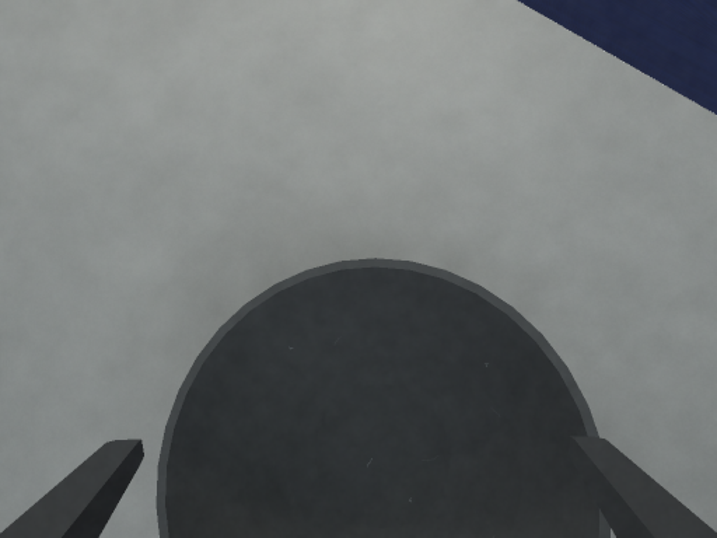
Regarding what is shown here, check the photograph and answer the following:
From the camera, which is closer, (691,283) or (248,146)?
(691,283)

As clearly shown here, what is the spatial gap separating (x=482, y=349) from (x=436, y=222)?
63 millimetres

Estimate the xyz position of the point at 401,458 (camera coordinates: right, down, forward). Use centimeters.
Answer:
(1.7, 7.4, 18.0)

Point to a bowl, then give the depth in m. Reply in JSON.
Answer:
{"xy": [376, 416], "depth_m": 0.184}

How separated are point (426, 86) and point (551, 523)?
18.6 cm

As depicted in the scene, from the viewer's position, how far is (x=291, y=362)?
0.596 ft

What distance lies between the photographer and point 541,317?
19.0 cm

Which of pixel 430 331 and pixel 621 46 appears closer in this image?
pixel 430 331

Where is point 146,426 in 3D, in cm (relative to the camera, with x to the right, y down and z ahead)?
(-9.2, 6.8, 19.9)

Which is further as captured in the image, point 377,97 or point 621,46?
point 621,46

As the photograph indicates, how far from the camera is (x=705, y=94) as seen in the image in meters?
0.55

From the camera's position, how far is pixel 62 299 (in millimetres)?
218

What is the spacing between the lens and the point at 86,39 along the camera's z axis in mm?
252

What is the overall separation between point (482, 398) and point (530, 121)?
0.412ft

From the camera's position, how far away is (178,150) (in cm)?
22.9

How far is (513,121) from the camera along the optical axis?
21.1 cm

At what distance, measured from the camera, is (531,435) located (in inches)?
6.27
